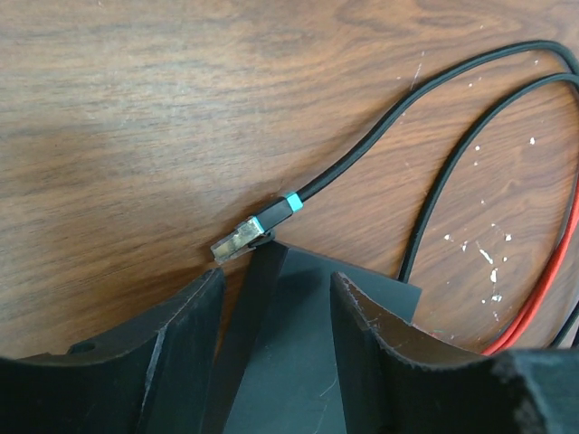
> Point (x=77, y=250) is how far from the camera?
I'd say 13 cm.
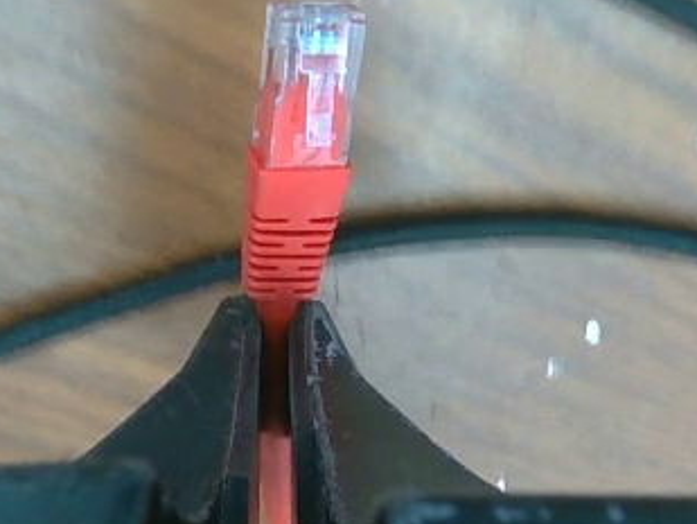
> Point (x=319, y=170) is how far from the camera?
I'd say 12 cm.
